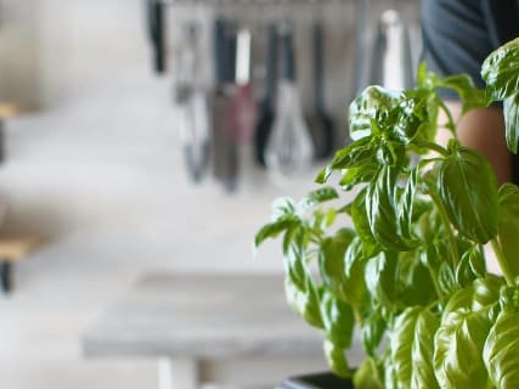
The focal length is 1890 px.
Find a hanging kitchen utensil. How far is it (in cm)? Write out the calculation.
Pixel: (224, 106)
Edges: (221, 17), (227, 191)
Size in the image = √((227 − 221)² + (191 − 17)²) = 174 px
Physical size ≈ 26.6 cm
Depth = focal length × physical size ÷ size in the image = 1890 × 26.6 ÷ 174 = 288.9 cm
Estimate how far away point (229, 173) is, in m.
2.917
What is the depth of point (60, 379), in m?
3.044
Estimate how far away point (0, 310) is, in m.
3.009
